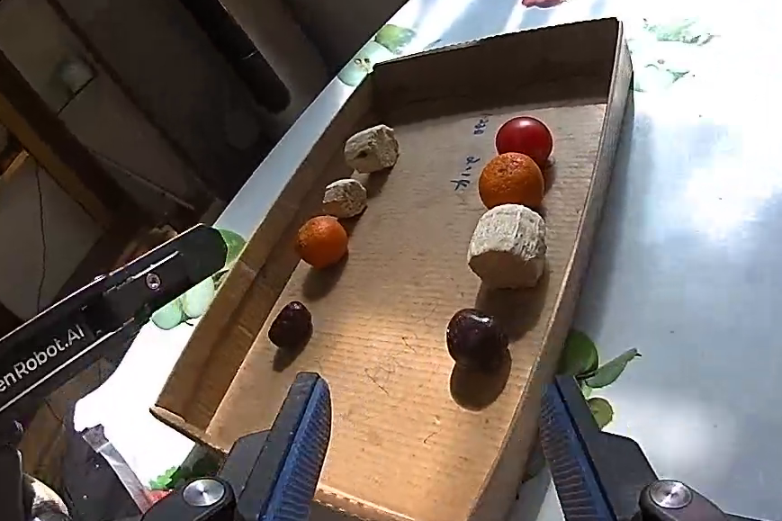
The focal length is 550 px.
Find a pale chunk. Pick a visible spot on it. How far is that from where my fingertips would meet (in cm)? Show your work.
Where the fingertips would meet: pixel (435, 395), depth ≈ 12.9 cm
Pale chunk: pixel (507, 244), depth ≈ 23.4 cm
Ahead = object depth − fingertip depth = 23.4 − 12.9 = 10.5 cm
Right of the fingertips ≈ 3.2 cm
Down from the fingertips ≈ -3.6 cm
Distance = √(ahead² + right² + down²) = √(10.5² + 3.2² + (-3.6)²) = 11.6 cm
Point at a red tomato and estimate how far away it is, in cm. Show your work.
Location: (525, 139)
Opposite edges: (498, 129), (553, 148)
Apparent size = √((553 − 498)² + (148 − 129)²) = 58 px
True size ≈ 3.1 cm
Depth = focal length × true size / apparent size = 550 × 3.1 / 58 = 29.4 cm
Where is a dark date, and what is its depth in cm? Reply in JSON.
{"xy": [291, 323], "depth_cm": 29.4}
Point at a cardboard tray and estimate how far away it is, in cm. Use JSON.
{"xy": [606, 143], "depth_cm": 25.1}
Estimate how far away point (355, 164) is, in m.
0.364
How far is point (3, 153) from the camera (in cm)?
152.6
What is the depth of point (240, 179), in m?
2.167
